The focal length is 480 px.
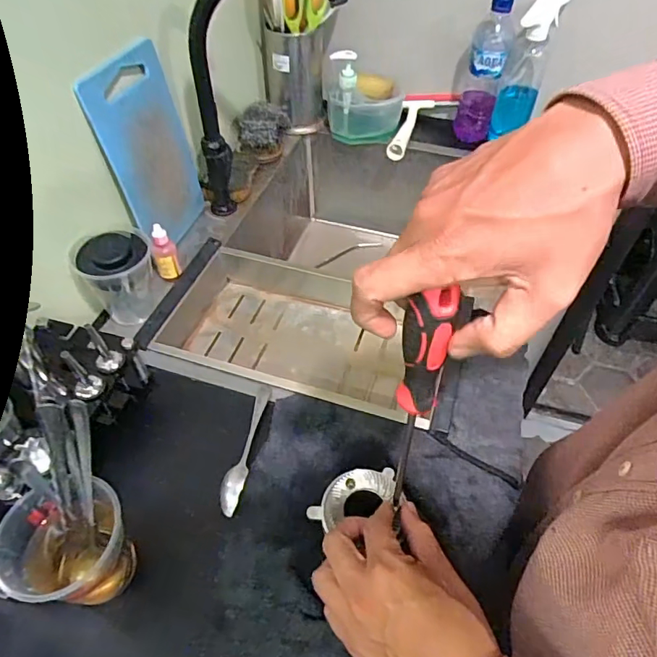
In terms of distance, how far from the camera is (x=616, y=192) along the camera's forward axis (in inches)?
8.71

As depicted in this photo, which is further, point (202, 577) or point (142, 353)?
point (142, 353)

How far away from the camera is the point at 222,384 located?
1.807 feet

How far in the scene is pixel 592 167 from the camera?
0.727 ft

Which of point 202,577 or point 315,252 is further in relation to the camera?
point 315,252

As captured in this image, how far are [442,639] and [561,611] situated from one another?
0.099 metres

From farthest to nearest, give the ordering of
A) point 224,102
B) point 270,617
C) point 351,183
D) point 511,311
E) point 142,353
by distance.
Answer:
1. point 351,183
2. point 224,102
3. point 142,353
4. point 270,617
5. point 511,311

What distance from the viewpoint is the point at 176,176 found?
26.64 inches

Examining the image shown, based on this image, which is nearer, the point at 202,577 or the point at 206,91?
the point at 202,577

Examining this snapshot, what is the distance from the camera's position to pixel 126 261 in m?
0.538

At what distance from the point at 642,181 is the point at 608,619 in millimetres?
258

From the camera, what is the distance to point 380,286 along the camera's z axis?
0.808ft

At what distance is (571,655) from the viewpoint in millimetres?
325

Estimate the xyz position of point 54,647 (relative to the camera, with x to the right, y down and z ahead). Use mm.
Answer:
(-223, 260, 394)

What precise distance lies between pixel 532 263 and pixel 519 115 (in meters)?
0.776

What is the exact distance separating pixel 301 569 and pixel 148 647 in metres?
0.134

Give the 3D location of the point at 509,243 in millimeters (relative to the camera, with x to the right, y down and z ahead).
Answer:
(85, -40, 228)

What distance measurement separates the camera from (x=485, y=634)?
0.297 metres

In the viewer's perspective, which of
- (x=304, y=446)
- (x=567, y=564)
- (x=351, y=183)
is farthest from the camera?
(x=351, y=183)

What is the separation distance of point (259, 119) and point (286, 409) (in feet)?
1.718

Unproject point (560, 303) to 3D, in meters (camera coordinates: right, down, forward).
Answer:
(0.112, -0.012, 0.234)

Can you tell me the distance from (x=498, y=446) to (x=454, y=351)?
28.3cm

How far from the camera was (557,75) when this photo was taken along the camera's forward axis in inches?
47.93
